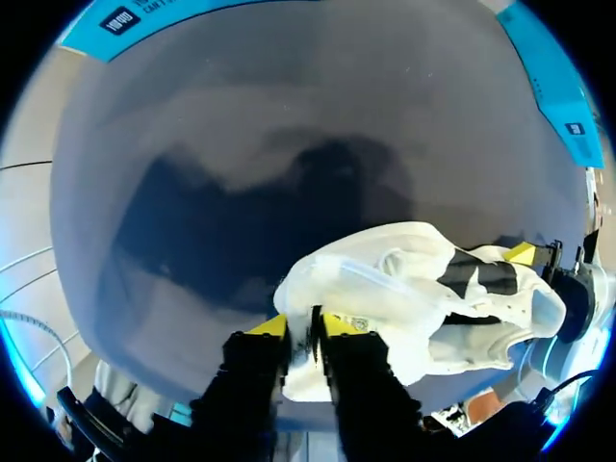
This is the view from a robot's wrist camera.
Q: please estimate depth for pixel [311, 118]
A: about 14.4 cm
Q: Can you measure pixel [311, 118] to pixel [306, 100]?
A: about 1.8 cm
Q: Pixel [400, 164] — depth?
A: about 15.1 cm
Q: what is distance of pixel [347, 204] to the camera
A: about 15.9 cm
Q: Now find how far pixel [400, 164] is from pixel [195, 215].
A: about 18.3 cm
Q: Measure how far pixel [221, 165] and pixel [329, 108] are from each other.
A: about 10.1 cm
